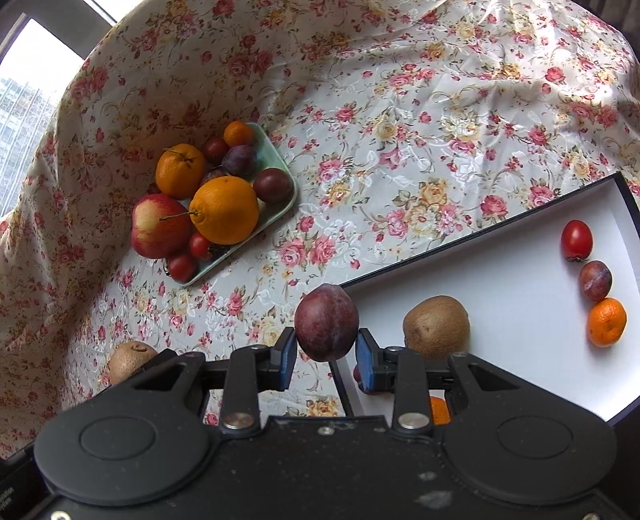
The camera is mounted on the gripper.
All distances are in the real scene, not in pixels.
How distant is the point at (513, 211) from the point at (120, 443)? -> 30.2 centimetres
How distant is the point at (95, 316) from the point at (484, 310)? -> 54.0 centimetres
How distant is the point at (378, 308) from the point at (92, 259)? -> 42.4 centimetres
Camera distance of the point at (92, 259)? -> 35.7 centimetres
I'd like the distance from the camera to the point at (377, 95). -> 30.3 centimetres
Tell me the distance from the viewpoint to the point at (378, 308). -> 25.5 centimetres
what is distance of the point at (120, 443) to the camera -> 4.0 centimetres
